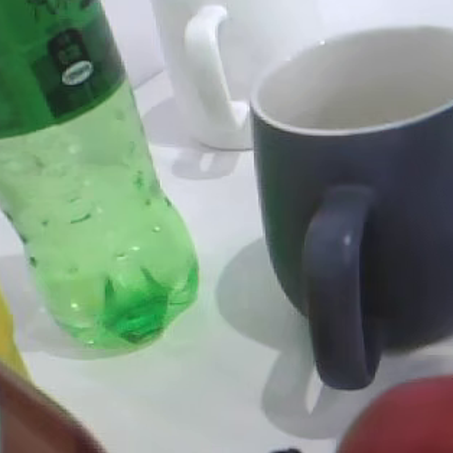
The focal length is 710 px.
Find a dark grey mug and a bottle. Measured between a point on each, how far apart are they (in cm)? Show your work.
Dark grey mug: at (385, 165), depth ≈ 19.9 cm
Bottle: at (19, 69), depth ≈ 20.5 cm
Difference across the image ≈ 10.8 cm
Depth difference = 20.5 − 19.9 = 0.6 cm
Distance = √(difference across the image² + depth difference²) = √(10.8² + 0.6²) = 10.8 cm
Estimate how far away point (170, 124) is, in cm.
43.6
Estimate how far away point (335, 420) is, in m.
0.230
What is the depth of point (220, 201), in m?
0.353
